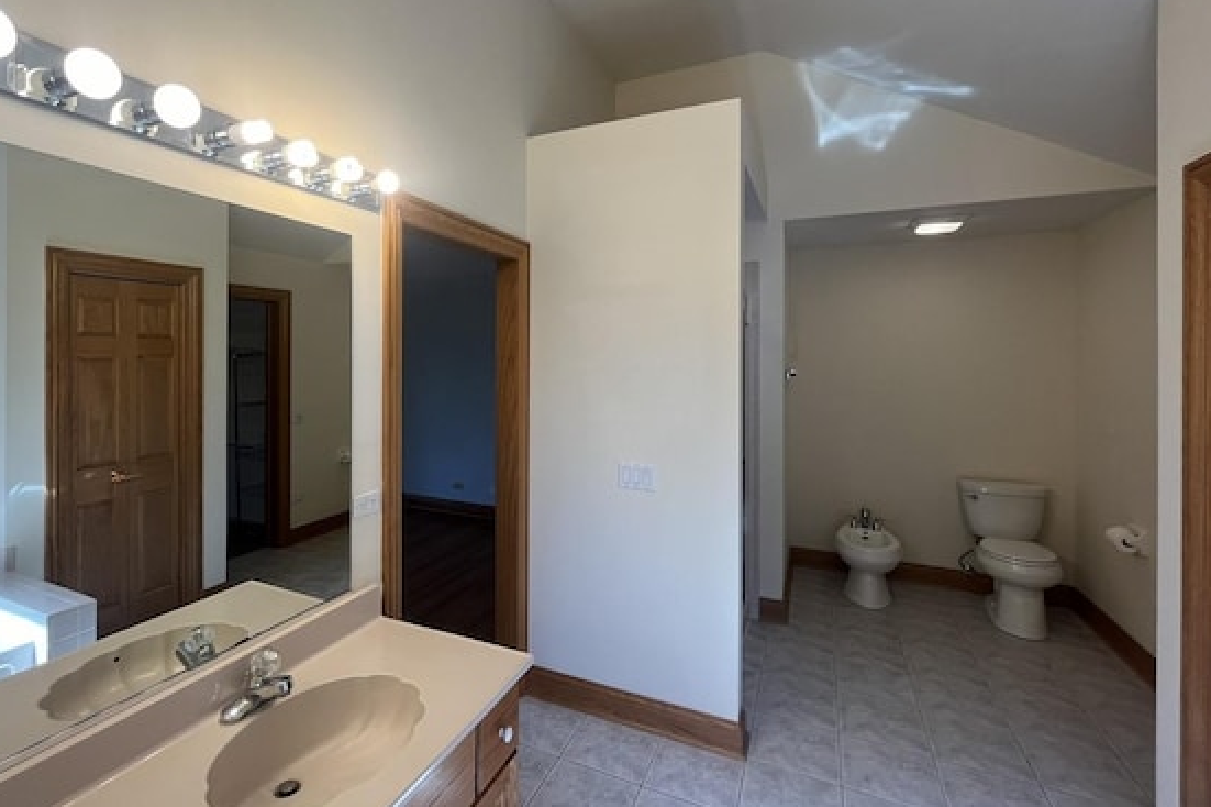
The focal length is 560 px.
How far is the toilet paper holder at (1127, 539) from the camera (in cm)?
262.9
